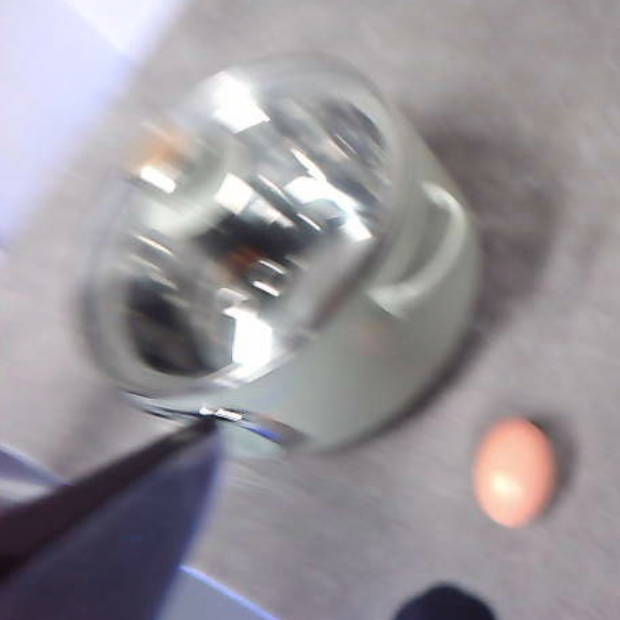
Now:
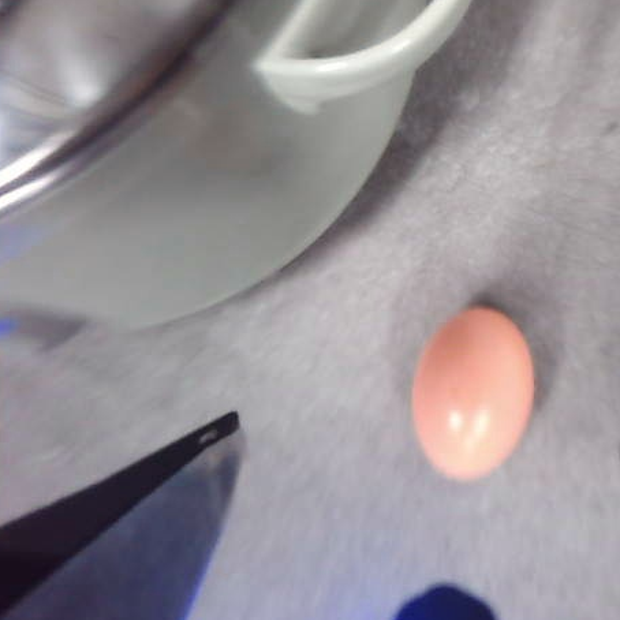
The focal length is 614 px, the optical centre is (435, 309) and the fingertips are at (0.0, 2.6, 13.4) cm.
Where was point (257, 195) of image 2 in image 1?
[383, 360]
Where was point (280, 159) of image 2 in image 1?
[394, 344]
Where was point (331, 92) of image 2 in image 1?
[409, 304]
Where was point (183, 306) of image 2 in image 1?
[349, 428]
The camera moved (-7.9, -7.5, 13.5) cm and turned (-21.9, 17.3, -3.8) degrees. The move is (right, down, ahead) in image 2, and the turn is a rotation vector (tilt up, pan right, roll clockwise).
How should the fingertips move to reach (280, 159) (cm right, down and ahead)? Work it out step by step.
Match in image 1: (394, 344)
Lens distortion: small
Without the rotation = (394, 344) rotated by (21.9, -17.3, 3.8) degrees = (193, 84)
Parallax in x = 193 - 280 = -87 px
Pixels from centre = 193 - 435 = -242 px
Depth = (focal length × move right - pixels from centre × move ahead) / parallax = (614 × (-7.9) - (-242) × 13.5) / (-87) = (-4850.6 - (-3267)) / (-87) = -1583.6 / (-87) = 18.2 cm
Right of the camera = (x - centre x) × depth / focal length = (280 - 435) × 18.2 / 614 = -4.6 cm
Down from the camera = (y - centre y) × depth / focal length = (159 - 309) × 18.2 / 614 = -4.4 cm
From the fingertips = (right, down, depth) - fingertips = (-4.6, -4.4, 18.2) - (0.0, 2.6, 13.4) = (-4.6, -7.0, 4.8) cm
Between the fingers? no
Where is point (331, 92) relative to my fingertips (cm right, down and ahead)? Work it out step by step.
Match in image 1: (409, 304)
Lens distortion: small
Without the rotation = (409, 304) rotated by (21.9, -17.3, 3.8) degrees = (211, 37)
Parallax in x = 211 - 331 = -120 px
Pixels from centre = 211 - 435 = -224 px
Depth = (focal length × move right - pixels from centre × move ahead) / parallax = (614 × (-7.9) - (-224) × 13.5) / (-120) = (-4850.6 - (-3024)) / (-120) = -1826.6 / (-120) = 15.2 cm
Right of the camera = (x - centre x) × depth / focal length = (331 - 435) × 15.2 / 614 = -2.6 cm
Down from the camera = (y - centre y) × depth / focal length = (92 - 309) × 15.2 / 614 = -5.4 cm
From the fingertips = (right, down, depth) - fingertips = (-2.6, -5.4, 15.2) - (0.0, 2.6, 13.4) = (-2.6, -8.0, 1.8) cm
Between the fingers? no
